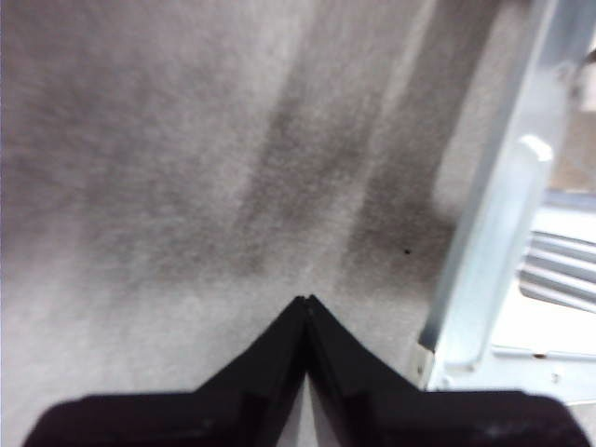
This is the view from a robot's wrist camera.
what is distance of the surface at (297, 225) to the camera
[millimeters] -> Maybe 152 mm.
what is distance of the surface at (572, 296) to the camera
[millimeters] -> Maybe 189 mm.
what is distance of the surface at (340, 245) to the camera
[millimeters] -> Maybe 165 mm.
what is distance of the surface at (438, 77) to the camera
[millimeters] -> Maybe 170 mm.
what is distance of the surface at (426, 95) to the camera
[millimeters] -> Maybe 169 mm.
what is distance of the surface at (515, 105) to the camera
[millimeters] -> Maybe 115 mm.
